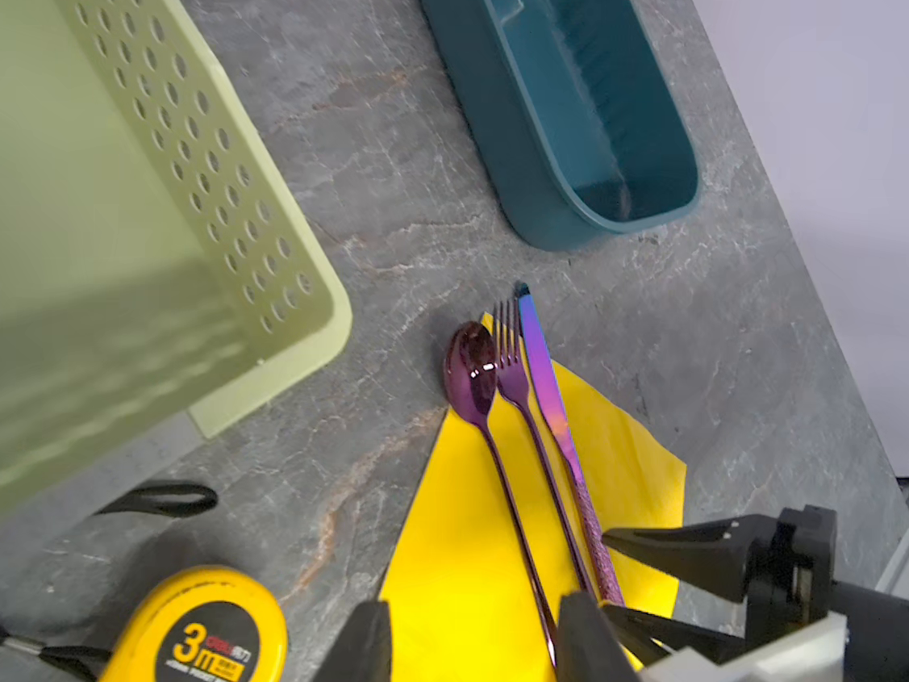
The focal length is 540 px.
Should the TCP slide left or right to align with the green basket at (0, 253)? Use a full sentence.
From the hand's current position, the green basket at (0, 253) is to the left.
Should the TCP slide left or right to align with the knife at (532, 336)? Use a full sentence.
From the hand's current position, the knife at (532, 336) is to the right.
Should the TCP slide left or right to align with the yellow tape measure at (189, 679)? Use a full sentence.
From the hand's current position, the yellow tape measure at (189, 679) is to the left.
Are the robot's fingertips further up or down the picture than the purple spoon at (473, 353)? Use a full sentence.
The robot's fingertips are further down in the picture.
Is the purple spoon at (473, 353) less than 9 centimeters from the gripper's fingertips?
no
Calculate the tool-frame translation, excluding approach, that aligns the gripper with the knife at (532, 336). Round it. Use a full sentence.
In the end effector's frame, pointing the fingers straight at the knife at (532, 336) calls for a shift of 5 centimeters right and 8 centimeters down.
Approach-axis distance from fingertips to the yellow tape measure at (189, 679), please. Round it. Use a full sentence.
Along the gripper's pointing direction, the yellow tape measure at (189, 679) lies ahead of the fingertips by 6 centimeters.
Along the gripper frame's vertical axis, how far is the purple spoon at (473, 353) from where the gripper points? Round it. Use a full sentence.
The gripper's vertical error to the purple spoon at (473, 353), expressed in its own frame, is 6 centimeters down.
